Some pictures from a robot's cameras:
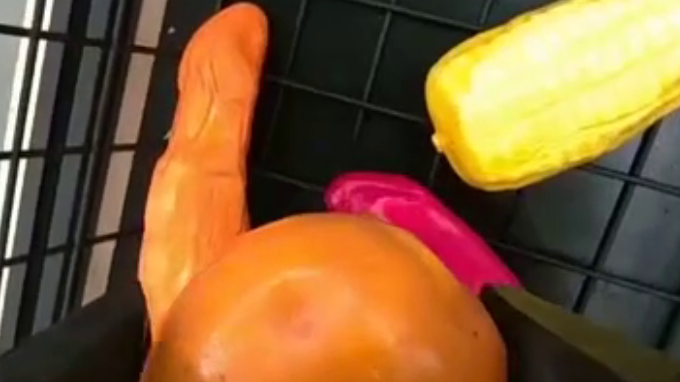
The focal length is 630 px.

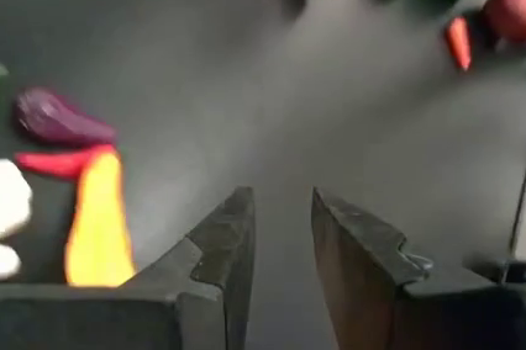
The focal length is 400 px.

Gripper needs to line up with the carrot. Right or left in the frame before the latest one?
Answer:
Left
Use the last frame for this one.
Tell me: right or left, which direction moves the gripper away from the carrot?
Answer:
Left
